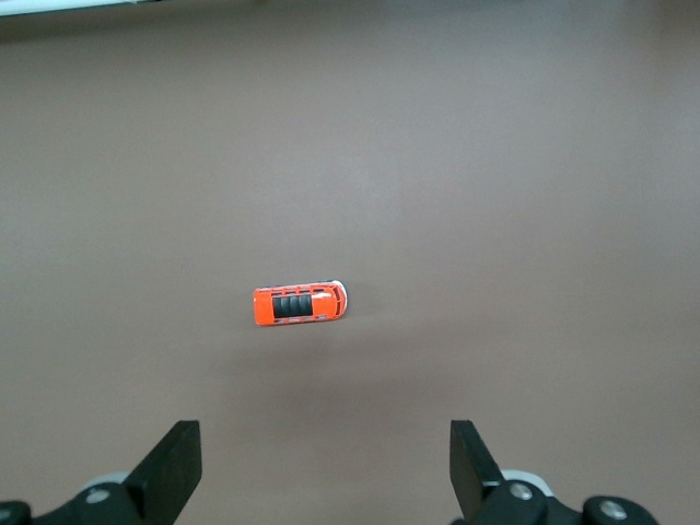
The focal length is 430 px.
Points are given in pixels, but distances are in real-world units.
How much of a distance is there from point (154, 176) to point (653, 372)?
75.0 centimetres

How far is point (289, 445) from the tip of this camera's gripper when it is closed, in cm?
48.9

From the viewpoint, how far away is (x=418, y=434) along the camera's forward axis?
1.982 feet

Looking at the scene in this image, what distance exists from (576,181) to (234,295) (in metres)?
0.50

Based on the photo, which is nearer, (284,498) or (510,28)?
(510,28)

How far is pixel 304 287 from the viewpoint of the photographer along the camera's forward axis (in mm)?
572

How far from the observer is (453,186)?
0.58 meters

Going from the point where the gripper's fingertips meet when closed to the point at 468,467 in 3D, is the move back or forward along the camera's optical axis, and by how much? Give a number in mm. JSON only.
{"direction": "back", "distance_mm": 40}

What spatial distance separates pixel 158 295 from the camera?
0.59 m

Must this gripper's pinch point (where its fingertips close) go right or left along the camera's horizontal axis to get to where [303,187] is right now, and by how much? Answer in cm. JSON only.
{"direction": "left", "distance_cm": 5.8}

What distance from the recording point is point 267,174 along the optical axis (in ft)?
1.89

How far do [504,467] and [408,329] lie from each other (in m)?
0.25

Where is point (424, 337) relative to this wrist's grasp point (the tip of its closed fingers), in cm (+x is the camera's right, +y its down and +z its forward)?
(11.0, 3.6, 43.0)

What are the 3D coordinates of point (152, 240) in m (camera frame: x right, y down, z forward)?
(-0.278, -0.038, 0.584)

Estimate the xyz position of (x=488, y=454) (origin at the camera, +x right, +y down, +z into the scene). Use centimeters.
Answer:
(4.0, 5.5, 12.4)

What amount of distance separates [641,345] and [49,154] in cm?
86.4

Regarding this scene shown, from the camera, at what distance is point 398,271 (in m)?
0.59

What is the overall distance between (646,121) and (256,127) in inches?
20.85

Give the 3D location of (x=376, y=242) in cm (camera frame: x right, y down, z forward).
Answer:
(3.2, -3.4, 58.5)

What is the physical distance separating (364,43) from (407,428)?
53.4cm

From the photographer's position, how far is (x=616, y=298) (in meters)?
0.59

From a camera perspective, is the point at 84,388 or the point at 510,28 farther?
the point at 84,388

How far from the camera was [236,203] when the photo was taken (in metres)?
0.58

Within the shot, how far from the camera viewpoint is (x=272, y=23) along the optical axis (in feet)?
1.84
